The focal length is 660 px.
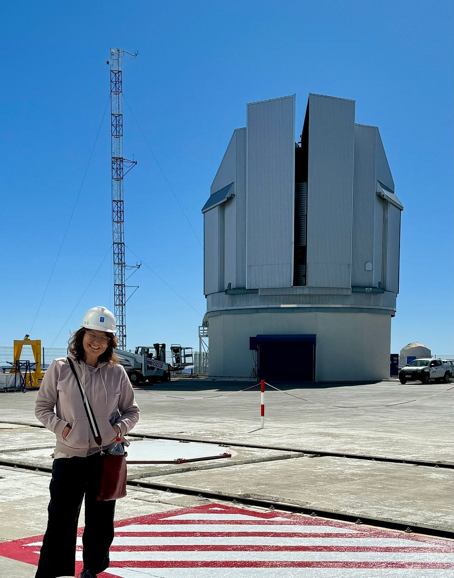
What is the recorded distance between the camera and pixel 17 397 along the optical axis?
31.2 meters

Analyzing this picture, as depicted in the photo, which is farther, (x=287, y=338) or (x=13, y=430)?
(x=287, y=338)

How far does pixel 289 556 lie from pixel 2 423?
1341 cm

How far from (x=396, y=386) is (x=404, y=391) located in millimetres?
6362

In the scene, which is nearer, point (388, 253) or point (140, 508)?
point (140, 508)

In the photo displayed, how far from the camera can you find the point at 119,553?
5441 mm

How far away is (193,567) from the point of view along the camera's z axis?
16.8 feet

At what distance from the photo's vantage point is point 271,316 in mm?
49594

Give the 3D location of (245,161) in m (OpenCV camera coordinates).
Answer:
(1.45, -9.98, 51.41)

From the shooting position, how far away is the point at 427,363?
42.7m

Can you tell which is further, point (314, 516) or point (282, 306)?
point (282, 306)

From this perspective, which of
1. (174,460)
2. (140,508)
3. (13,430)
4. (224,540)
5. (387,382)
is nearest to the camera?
(224,540)

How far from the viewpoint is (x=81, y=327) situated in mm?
4707

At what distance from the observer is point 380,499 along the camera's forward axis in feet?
25.3

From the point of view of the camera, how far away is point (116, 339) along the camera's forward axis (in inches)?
190

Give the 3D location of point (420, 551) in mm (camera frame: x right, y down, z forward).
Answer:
(1667, 2267, 5668)

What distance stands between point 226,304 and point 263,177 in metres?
10.5

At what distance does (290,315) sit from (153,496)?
41.6 m

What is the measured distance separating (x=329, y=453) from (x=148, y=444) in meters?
3.44

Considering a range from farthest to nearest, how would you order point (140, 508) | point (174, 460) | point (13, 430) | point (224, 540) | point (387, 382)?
point (387, 382), point (13, 430), point (174, 460), point (140, 508), point (224, 540)

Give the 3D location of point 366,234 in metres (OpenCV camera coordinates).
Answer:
(10.56, -4.13, 49.88)

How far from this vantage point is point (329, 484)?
28.1 feet

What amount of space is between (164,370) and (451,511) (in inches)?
1540
